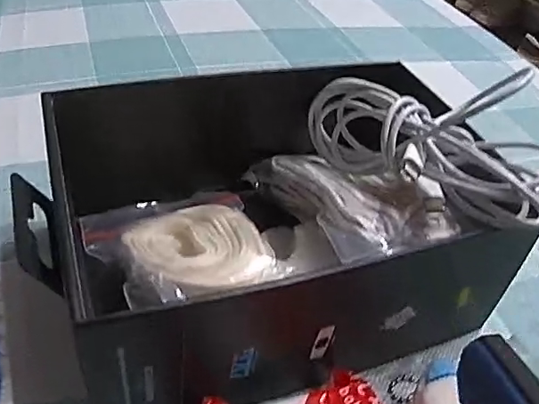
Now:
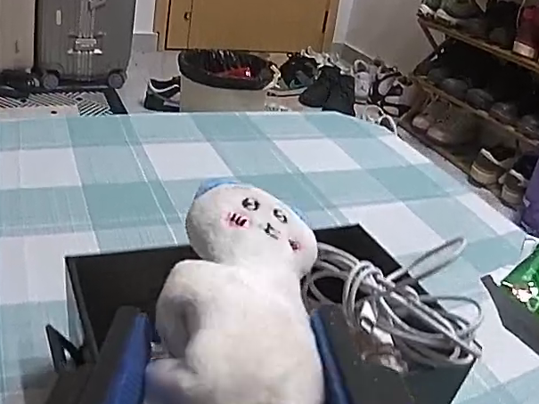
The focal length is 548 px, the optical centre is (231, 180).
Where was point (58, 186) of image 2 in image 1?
[63, 44]
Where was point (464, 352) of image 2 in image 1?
[534, 210]
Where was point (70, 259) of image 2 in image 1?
[47, 95]
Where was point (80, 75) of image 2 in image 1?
out of view
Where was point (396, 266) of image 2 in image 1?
[445, 108]
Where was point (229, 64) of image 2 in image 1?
out of view
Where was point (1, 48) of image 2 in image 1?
out of view
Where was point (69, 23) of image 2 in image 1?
out of view
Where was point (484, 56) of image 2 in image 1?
out of view
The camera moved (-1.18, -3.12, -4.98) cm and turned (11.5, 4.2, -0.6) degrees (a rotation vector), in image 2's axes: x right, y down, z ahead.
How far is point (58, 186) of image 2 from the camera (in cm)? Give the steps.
Same point in image 1: (63, 44)
Lens distortion: too large to triangulate
Depth by eye ≈ 46.3 cm
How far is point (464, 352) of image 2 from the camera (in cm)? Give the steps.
Same point in image 1: (534, 210)
Lens distortion: too large to triangulate
Depth by eye ≈ 23.0 cm
